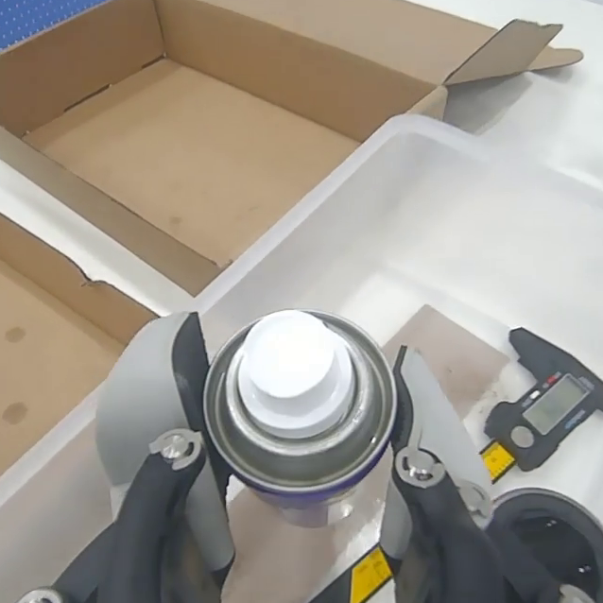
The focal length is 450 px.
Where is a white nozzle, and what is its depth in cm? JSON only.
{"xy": [294, 366], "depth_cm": 9.9}
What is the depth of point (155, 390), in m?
0.109
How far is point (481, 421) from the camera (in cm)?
24.7
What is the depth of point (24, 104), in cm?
38.0
